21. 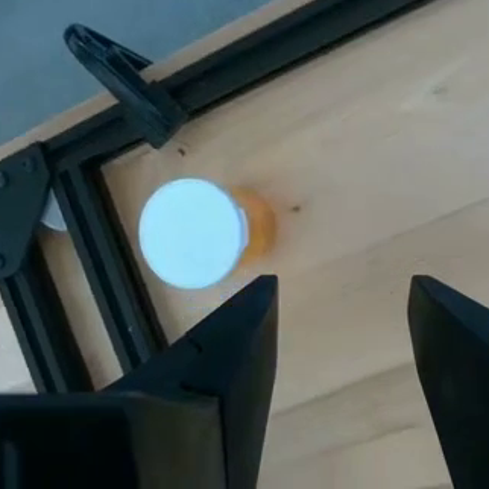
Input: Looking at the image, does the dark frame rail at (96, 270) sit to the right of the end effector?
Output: No.
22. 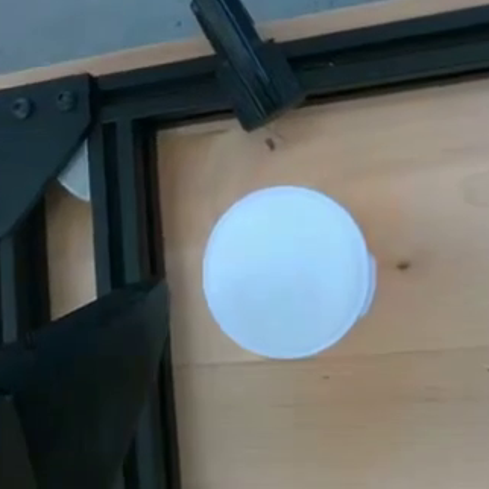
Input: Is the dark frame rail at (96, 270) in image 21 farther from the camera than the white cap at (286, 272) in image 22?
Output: Yes.
